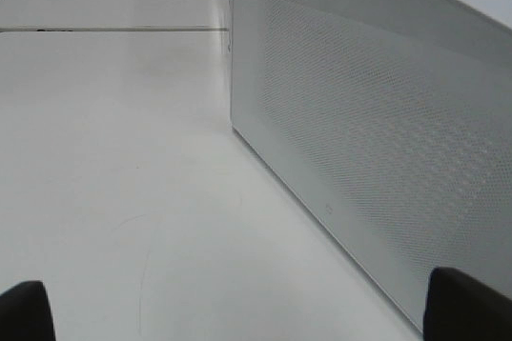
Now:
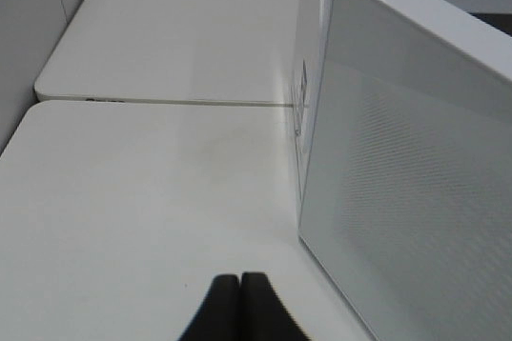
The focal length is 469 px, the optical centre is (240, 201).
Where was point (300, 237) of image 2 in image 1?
[234, 128]
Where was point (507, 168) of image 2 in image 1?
[351, 15]
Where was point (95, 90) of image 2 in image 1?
[45, 23]
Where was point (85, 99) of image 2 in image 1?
[36, 30]
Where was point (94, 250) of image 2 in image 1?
[57, 148]
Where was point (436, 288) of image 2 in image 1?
[322, 130]
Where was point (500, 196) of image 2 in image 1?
[349, 39]
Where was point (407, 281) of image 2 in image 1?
[305, 133]
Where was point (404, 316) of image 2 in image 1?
[307, 164]
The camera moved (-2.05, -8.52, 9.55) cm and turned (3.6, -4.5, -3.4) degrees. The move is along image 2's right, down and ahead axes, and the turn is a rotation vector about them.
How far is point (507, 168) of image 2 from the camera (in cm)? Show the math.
In image 1: (351, 15)
Lens distortion: small
Corrected for the turn = (351, 15) rotated by (-3.6, 4.5, 3.4) degrees = (398, 52)
Shift in y = 52 - 168 = -116 px
Pixels from centre = 52 - 201 = -149 px
Depth = (focal length × move down - pixels from centre × move ahead) / shift = (469 × (-8.52) - (-149) × 9.55) / (-116) = (-3995.88 - (-1422.95)) / (-116) = -2572.93 / (-116) = 22.2 cm
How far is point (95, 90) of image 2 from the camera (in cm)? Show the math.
In image 1: (45, 23)
Lens distortion: small
Corrected for the turn = (45, 23) rotated by (-3.6, 4.5, 3.4) degrees = (100, 51)
Shift in y = 51 - 90 = -39 px
Pixels from centre = 51 - 201 = -150 px
Depth = (focal length × move down - pixels from centre × move ahead) / shift = (469 × (-8.52) - (-150) × 9.55) / (-39) = (-3995.88 - (-1432.5)) / (-39) = -2563.38 / (-39) = 65.7 cm
